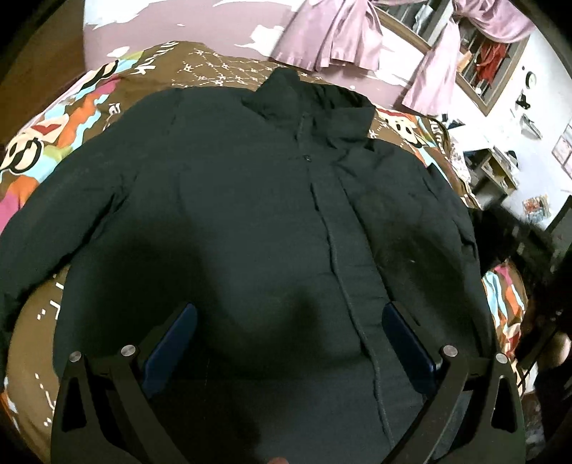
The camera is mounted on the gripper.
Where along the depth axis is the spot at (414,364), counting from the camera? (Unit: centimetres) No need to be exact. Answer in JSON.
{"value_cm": 7}
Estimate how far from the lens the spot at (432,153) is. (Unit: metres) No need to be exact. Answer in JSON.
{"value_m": 0.75}
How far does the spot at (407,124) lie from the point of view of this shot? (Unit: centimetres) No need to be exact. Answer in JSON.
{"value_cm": 81}
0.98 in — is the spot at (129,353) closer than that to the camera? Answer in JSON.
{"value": false}
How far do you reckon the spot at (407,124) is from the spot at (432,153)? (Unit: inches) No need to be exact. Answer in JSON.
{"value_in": 8}
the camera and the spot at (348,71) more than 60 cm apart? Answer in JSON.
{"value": true}
